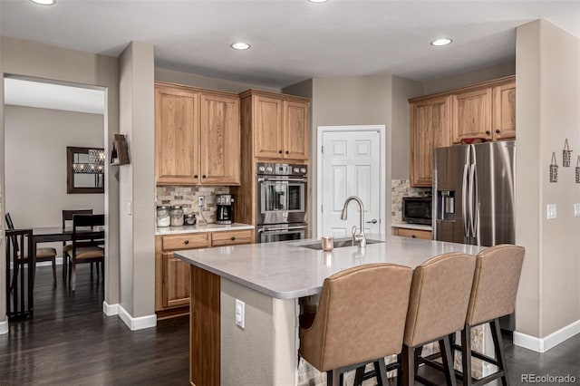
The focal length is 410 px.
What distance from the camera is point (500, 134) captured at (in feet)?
13.6

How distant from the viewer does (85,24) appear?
3.32m

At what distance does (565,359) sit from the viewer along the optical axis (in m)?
3.10

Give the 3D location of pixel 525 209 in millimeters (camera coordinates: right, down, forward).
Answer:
(1944, 139, 3363)

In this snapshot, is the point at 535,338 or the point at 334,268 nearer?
the point at 334,268

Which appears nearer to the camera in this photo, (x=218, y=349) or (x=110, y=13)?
(x=218, y=349)

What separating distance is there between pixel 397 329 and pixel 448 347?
52 centimetres

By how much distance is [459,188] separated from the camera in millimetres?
3928

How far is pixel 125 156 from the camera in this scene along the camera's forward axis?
379cm

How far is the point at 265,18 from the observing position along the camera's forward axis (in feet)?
10.6

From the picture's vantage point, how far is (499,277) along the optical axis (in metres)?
2.29

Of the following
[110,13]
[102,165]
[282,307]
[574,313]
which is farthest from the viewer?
[102,165]

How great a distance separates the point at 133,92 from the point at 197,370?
2540 mm

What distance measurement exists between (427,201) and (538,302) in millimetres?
1589

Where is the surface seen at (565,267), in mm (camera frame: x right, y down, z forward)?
(2411, 653, 3555)

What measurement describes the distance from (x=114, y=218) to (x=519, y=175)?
12.6ft

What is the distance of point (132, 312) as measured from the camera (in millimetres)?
3779

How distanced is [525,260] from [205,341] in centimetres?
265

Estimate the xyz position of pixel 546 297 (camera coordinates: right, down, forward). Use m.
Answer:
(2.10, 0.86, 3.33)

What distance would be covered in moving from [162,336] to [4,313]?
145cm

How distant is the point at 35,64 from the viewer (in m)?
3.77

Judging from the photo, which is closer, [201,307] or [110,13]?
[201,307]

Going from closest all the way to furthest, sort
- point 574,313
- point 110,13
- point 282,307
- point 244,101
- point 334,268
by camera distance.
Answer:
point 282,307 → point 334,268 → point 110,13 → point 574,313 → point 244,101
